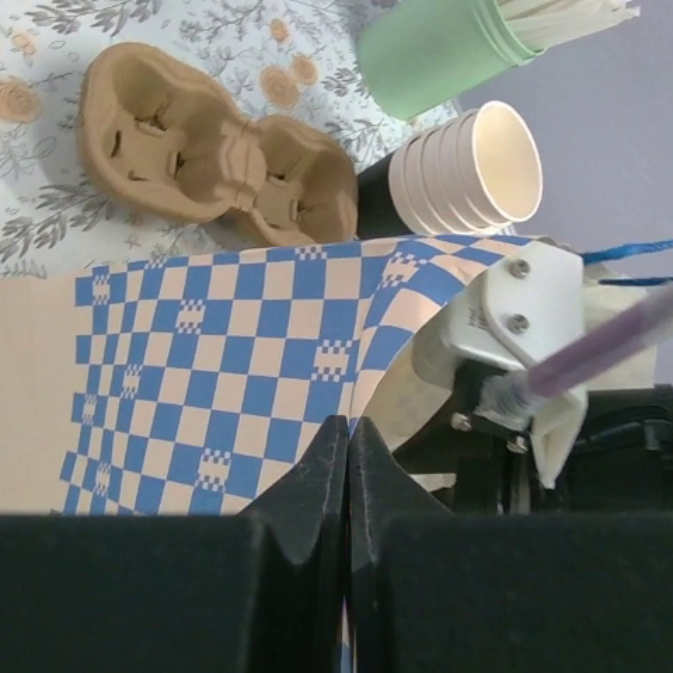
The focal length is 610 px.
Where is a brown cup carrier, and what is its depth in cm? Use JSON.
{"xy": [185, 160], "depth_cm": 43.2}
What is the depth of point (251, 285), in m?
0.204
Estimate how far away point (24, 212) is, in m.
0.375
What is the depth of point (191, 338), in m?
0.214
